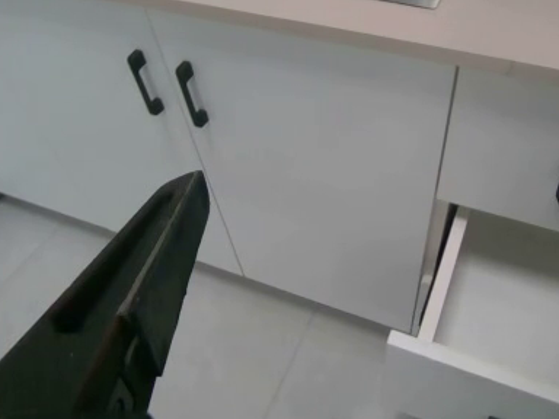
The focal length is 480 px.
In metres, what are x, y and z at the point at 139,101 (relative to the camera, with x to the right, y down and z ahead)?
(-0.202, -0.157, 0.730)

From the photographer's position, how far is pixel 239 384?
1.014 meters

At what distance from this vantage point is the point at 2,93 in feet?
2.937

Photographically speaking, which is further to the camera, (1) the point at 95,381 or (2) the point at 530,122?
(2) the point at 530,122

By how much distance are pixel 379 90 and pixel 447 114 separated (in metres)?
0.078

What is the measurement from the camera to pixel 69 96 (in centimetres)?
80.9

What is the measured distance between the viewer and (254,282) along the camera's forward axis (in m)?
1.144

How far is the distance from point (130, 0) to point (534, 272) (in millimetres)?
666

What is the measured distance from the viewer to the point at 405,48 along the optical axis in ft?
1.479

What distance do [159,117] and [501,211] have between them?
1.634 ft

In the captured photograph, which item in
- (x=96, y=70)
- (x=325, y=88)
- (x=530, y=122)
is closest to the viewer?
(x=530, y=122)

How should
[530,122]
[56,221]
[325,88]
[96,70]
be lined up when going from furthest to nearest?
[56,221] → [96,70] → [325,88] → [530,122]

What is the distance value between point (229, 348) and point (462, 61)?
814 mm

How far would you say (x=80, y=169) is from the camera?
0.978 meters

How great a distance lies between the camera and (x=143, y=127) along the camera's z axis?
0.779 metres

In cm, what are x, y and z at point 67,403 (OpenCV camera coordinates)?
(-3.0, 2.8, 7.4)

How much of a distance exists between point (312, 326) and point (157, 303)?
99.4 centimetres

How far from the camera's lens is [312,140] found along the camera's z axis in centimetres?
62.5

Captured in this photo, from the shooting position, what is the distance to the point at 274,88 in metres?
0.587

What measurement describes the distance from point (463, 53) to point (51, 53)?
23.27 inches

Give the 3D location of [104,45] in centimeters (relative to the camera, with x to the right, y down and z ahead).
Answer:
(-23.0, -21.6, 67.2)

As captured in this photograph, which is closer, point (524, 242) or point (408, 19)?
point (408, 19)

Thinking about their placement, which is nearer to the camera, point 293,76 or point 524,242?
point 293,76
